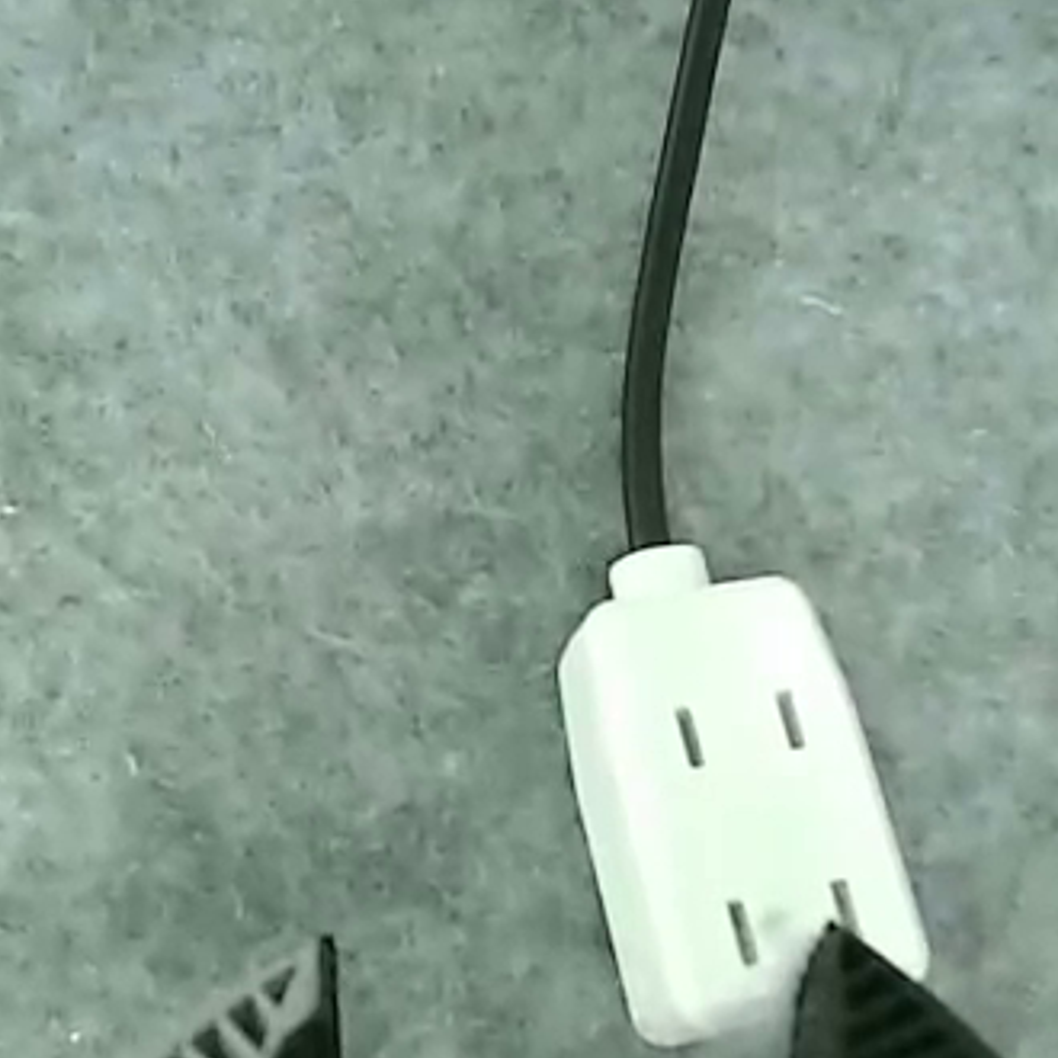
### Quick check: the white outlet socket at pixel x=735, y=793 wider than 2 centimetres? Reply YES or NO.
YES.

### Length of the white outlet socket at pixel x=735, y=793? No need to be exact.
5 centimetres.

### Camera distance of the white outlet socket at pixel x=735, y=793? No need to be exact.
16 centimetres.

